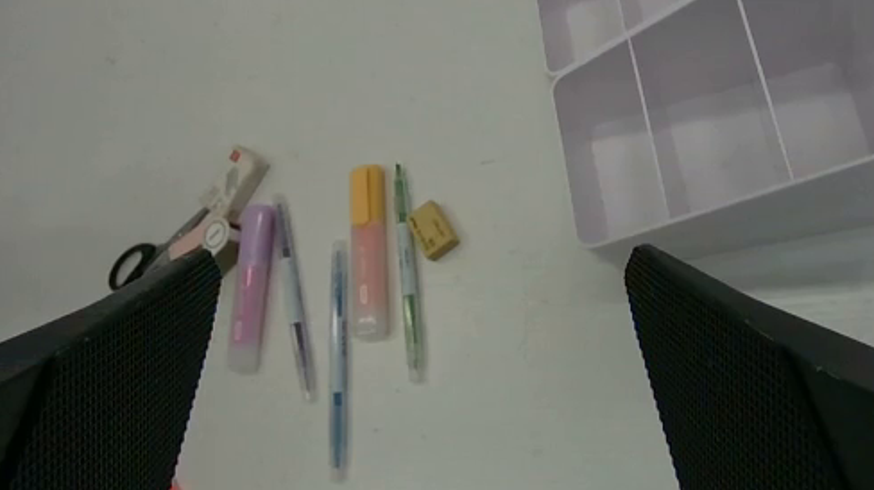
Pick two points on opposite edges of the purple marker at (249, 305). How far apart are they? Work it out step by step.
Real size ≈ 12.0 cm
Endpoints: (243, 373), (259, 204)
Size in pixels = √((259 - 243)² + (373 - 204)²) = 170 px
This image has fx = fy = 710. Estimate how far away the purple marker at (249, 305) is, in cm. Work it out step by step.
Depth = focal length · real size / size in pixels = 710 · 12.0 / 170 = 50.1 cm
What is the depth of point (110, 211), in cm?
61.8
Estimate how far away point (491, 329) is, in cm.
42.1
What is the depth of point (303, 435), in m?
0.46
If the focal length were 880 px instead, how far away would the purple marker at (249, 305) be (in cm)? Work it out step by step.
Depth = focal length · real size / size in pixels = 880 · 12.0 / 170 = 62.1 cm
